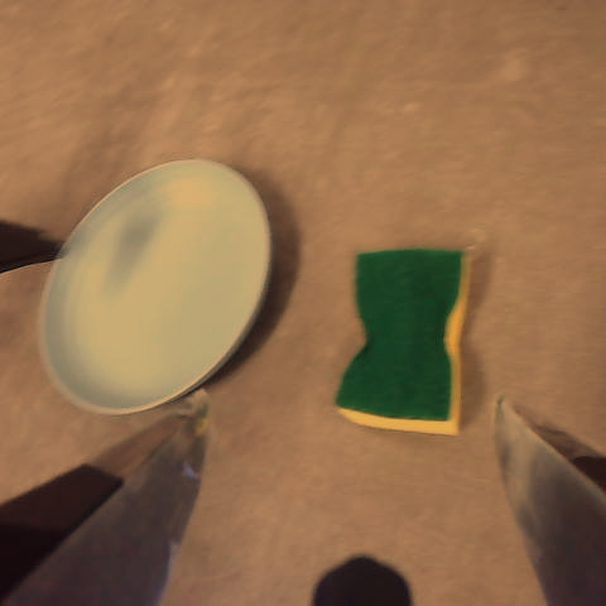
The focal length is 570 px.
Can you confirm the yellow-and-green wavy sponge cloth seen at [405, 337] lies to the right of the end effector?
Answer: Yes.
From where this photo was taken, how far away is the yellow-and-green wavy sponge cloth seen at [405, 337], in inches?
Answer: 12.4 in.
